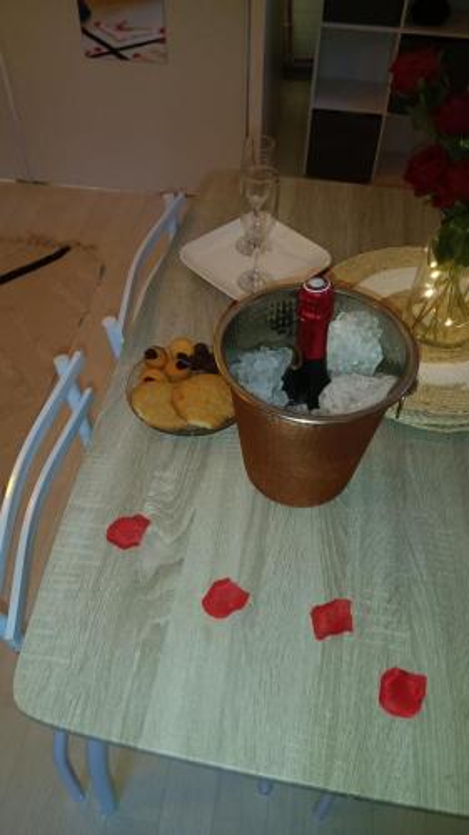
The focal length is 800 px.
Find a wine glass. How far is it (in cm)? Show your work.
Location: (257, 217)
Edges: (252, 291), (261, 166)
Size in the image = √((261 − 252)² + (291 − 166)²) = 125 px
Physical size ≈ 19.1 cm
Distance from the camera = focal length × physical size ÷ size in the image = 800 × 19.1 ÷ 125 = 122.2 cm
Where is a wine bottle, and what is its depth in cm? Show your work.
Location: (311, 343)
Edges: (307, 406), (319, 276)
Size in the image = √((319 − 307)² + (406 − 276)²) = 131 px
Physical size ≈ 13.4 cm
Distance from the camera = focal length × physical size ÷ size in the image = 800 × 13.4 ÷ 131 = 81.8 cm
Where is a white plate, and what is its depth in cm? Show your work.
Location: (232, 263)
Edges: (181, 258), (329, 254)
Size in the image = √((329 − 181)² + (258 − 254)²) = 148 px
Physical size ≈ 23.4 cm
Distance from the camera = focal length × physical size ÷ size in the image = 800 × 23.4 ÷ 148 = 126.5 cm
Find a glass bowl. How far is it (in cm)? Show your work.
Location: (182, 431)
Edges: (127, 381), (214, 433)
Size in the image = √((214 − 127)² + (433 − 381)²) = 101 px
Physical size ≈ 13.5 cm
Distance from the camera = focal length × physical size ÷ size in the image = 800 × 13.5 ÷ 101 = 106.9 cm
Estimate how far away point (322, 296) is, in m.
0.761
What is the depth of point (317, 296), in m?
0.760
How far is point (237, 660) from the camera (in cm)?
84.0
